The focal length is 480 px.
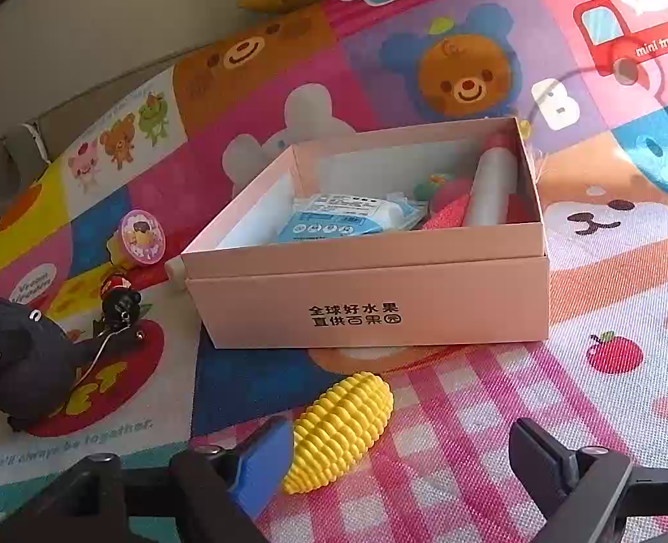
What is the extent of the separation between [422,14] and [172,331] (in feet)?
1.191

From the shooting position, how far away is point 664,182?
350 millimetres

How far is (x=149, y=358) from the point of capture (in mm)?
313

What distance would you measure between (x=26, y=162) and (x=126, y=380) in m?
1.313

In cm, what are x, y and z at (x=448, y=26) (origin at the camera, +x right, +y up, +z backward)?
(10.1, 23.5, -40.9)

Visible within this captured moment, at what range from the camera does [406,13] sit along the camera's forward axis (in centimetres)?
42.9

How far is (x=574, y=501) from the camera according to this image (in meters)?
0.064

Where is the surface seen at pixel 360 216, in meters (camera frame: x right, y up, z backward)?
(0.017, 0.035, -0.309)

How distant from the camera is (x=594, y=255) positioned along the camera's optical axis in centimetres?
28.5

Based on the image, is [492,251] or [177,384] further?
[177,384]

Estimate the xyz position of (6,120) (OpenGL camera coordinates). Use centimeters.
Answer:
(-123.2, 57.5, -143.9)

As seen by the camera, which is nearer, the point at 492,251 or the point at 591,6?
the point at 492,251

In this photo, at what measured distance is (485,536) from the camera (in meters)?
0.151

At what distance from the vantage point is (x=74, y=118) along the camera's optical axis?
1.238 m

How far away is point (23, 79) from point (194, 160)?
4.626ft

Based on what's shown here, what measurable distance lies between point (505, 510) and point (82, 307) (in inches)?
15.91

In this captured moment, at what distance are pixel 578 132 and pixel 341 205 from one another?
24.5cm

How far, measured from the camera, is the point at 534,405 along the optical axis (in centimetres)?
19.9

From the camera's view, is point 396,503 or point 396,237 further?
point 396,237

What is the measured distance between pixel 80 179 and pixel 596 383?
0.597 metres

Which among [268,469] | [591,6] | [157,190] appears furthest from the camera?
[157,190]

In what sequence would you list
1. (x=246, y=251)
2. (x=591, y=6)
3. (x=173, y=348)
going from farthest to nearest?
(x=591, y=6) → (x=173, y=348) → (x=246, y=251)

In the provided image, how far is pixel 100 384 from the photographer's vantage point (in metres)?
0.301
